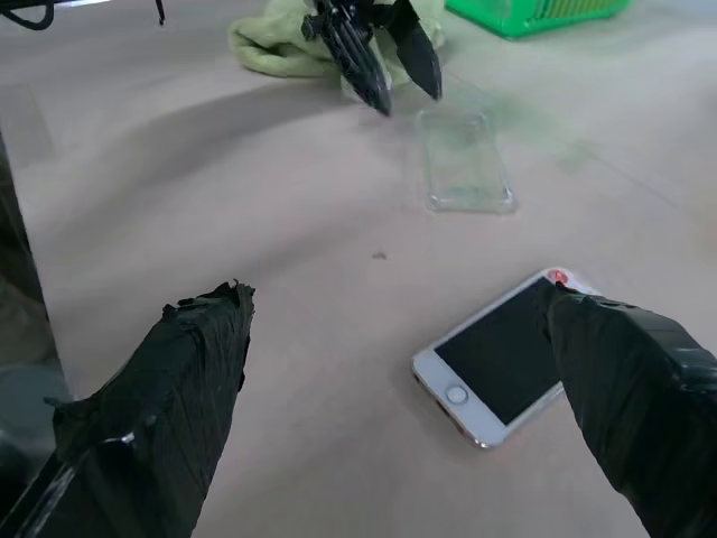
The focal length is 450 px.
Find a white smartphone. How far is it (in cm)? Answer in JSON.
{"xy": [489, 372], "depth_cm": 20.7}
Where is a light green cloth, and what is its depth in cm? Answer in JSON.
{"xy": [270, 45], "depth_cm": 38.5}
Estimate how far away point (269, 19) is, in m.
0.38
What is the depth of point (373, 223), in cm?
28.3
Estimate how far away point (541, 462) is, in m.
0.18
